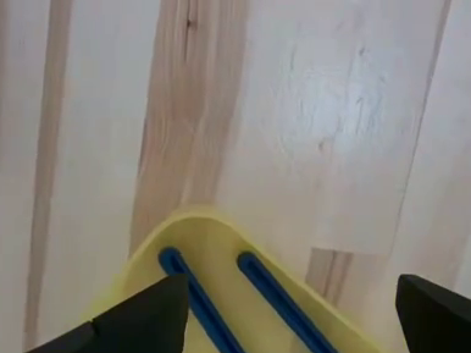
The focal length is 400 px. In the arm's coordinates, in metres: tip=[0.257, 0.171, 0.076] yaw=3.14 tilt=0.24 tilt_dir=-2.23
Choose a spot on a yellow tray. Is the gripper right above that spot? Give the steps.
Yellow tray: at (220, 264)
Where the gripper would land: (252, 228)
Gap right in the image ≈ -0.016 m
Gap up in the image ≈ -0.018 m
Image right, in the arm's axes = (cos(yaw), sin(yaw)) = (cos(3.14), sin(3.14)) = (-1.000, 0.002)
Image up, in the arm's axes = (-sin(yaw), cos(yaw)) = (-0.002, -1.000)
Move = gap right · image right + gap up · image up = -0.016 · (-1.000, 0.002) + (-0.018) · (-0.002, -1.000) = (0.016, 0.018) m
Goal = tip + move = (0.257, 0.171) + (0.016, 0.018) = (0.273, 0.189) m
Distance to move = √(0.016² + 0.018²) = 0.024 m
Lined up (within 0.02 m)? 0.024 ≥ 0.02, so no
